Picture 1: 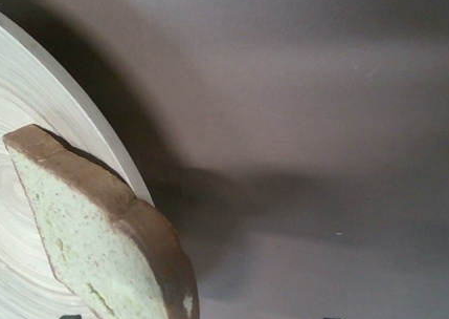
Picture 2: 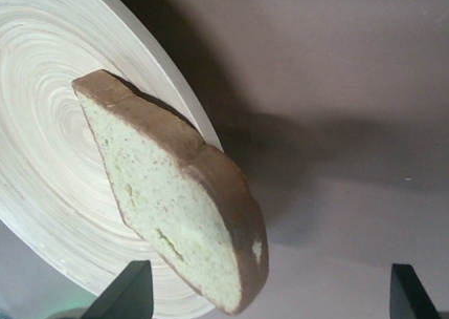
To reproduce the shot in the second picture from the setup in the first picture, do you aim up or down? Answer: down
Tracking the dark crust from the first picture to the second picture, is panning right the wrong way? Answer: no
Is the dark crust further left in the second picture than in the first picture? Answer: no
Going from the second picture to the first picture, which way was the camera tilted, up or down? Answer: up
